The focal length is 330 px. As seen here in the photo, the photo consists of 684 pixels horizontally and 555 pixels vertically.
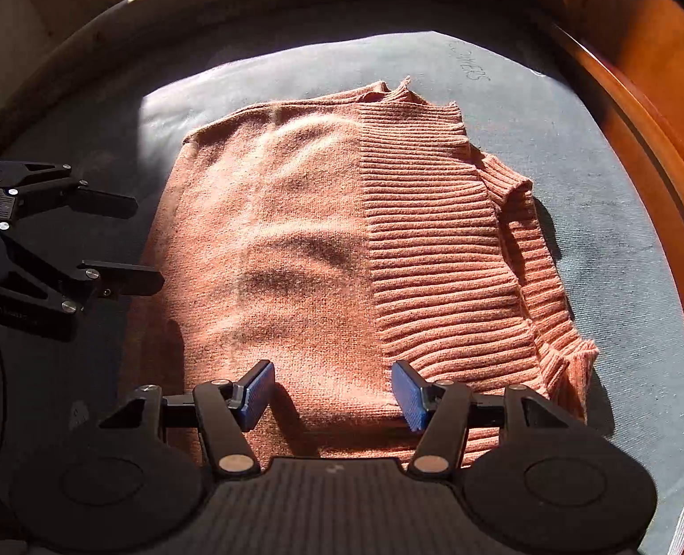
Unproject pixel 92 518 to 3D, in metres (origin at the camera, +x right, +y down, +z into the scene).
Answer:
(-0.042, 0.040, 0.032)

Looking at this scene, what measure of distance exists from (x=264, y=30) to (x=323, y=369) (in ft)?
1.975

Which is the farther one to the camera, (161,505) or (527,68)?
(527,68)

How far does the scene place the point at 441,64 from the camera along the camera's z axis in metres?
0.320

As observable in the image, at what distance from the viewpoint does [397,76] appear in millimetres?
313

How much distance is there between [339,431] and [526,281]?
140 mm

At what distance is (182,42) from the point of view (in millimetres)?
570

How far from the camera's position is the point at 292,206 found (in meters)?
0.226

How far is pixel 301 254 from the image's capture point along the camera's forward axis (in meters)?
0.201

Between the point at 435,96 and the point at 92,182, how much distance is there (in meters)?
0.443

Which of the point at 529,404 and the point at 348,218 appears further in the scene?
the point at 348,218

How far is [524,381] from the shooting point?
14.6 centimetres

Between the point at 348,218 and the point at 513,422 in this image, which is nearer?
the point at 513,422

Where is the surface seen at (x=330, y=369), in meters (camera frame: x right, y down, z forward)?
(-0.006, 0.047, 0.165)

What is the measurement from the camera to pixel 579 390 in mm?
140

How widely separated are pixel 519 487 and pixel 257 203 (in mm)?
229

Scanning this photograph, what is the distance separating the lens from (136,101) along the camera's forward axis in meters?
0.432
